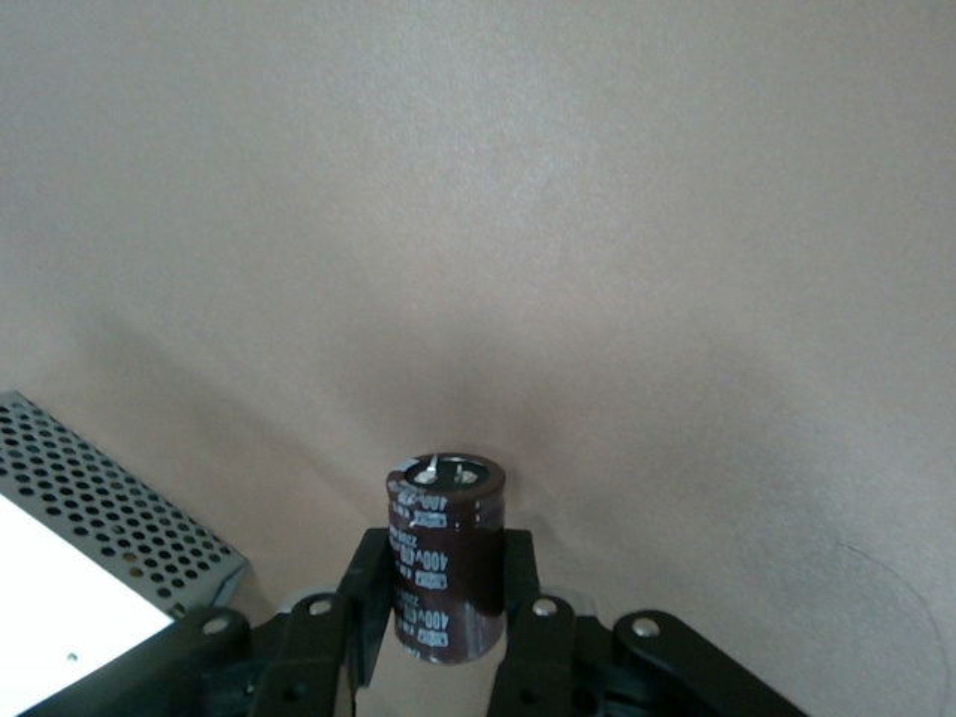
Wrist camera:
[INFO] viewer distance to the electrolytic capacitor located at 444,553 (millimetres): 137
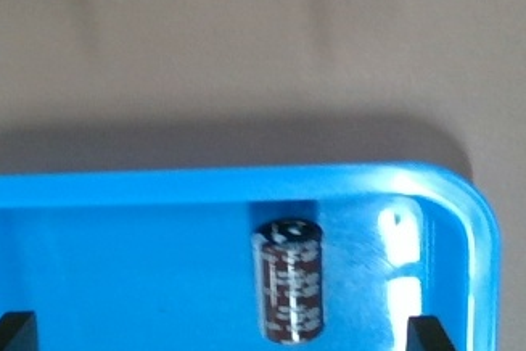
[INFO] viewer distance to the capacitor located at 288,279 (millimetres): 255
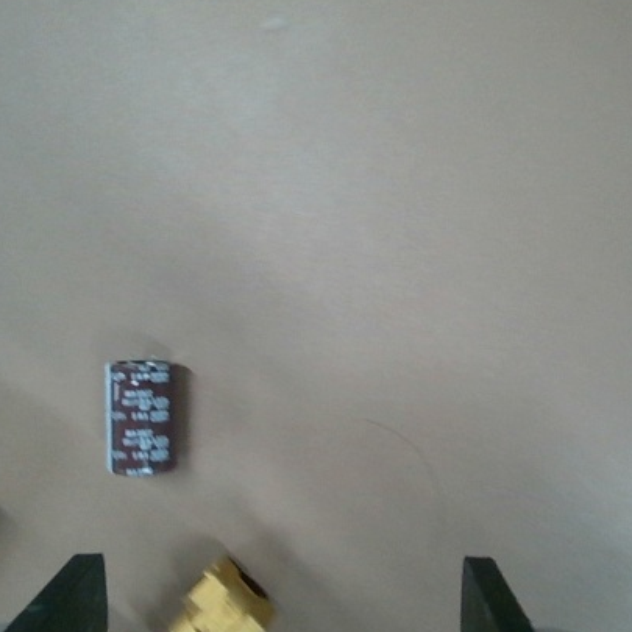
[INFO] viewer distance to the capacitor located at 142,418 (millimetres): 249
